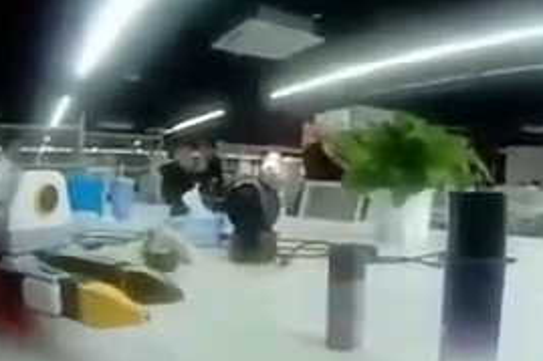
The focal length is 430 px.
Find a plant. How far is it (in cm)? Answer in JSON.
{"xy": [400, 156], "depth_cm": 96.5}
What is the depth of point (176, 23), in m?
3.733
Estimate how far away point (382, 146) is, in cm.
97.8
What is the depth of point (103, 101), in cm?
475.5
